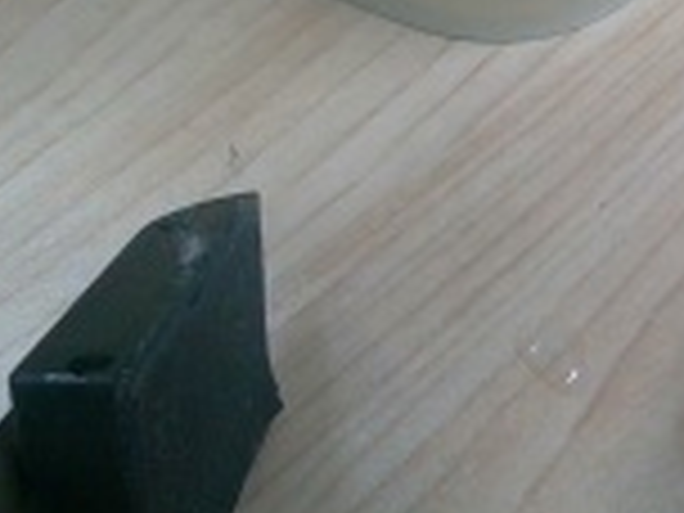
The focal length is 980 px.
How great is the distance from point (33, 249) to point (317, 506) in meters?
0.045

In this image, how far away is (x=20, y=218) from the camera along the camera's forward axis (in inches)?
4.72

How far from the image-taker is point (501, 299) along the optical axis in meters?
0.109

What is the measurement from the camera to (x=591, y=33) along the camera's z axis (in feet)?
0.403

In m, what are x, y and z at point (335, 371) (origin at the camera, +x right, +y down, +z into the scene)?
(0.000, 0.012, 0.108)

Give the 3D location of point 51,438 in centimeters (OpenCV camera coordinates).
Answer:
(-1.9, 1.2, 6.7)

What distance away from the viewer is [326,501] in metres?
0.102

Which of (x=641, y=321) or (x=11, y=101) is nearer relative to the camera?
(x=641, y=321)

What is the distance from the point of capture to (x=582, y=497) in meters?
0.099

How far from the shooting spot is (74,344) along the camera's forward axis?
0.070 metres

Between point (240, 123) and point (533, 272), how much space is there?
1.59 inches

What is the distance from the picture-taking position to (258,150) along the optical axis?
12.0cm

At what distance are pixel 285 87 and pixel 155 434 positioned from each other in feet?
0.210

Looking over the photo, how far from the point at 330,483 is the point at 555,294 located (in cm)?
3.2

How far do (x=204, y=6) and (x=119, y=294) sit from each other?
65mm

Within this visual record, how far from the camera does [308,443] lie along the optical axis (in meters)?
0.105

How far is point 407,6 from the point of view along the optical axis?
0.403ft

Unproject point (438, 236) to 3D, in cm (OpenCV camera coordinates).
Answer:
(1.1, -0.2, 11.3)

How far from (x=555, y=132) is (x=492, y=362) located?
0.030 m
